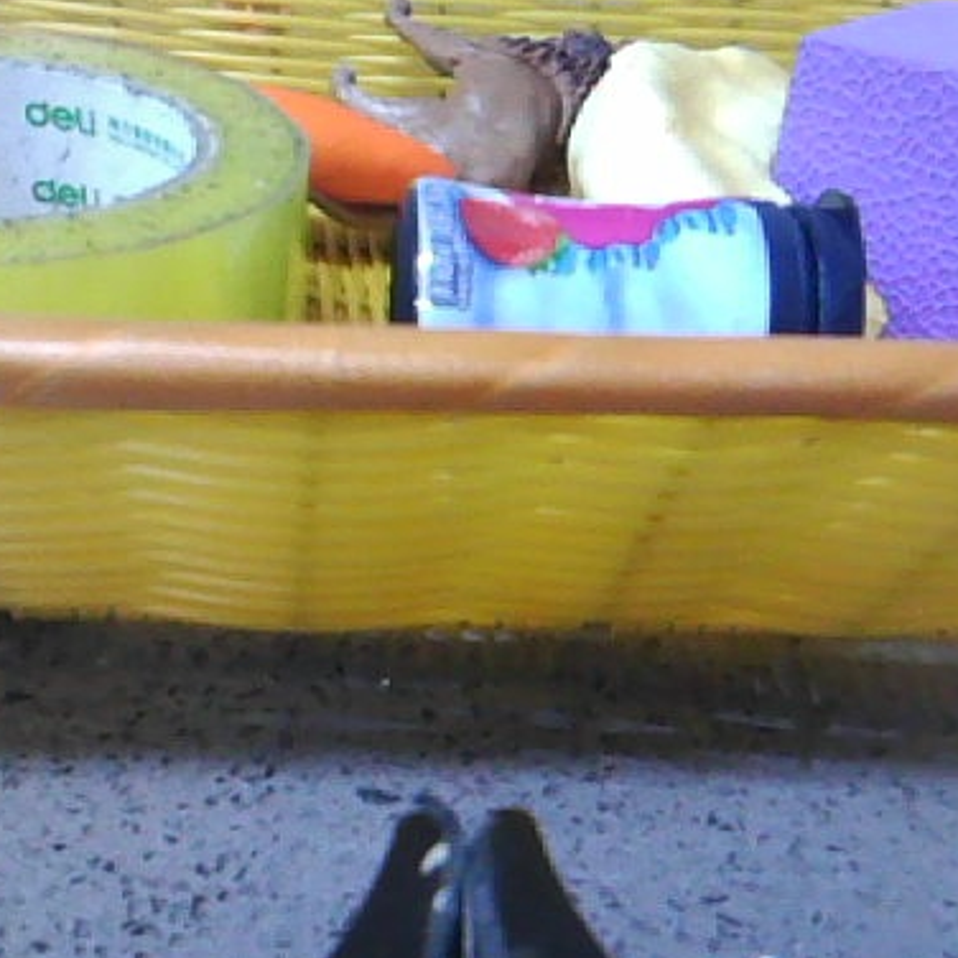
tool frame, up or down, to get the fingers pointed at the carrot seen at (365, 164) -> up
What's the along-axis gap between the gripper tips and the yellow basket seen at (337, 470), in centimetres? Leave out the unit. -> 4.7
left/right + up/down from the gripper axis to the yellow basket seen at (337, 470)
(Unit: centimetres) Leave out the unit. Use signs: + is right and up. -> [-1.5, 2.8]
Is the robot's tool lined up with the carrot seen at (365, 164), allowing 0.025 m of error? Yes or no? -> No
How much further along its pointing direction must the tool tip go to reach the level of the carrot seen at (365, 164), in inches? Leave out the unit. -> 7.8
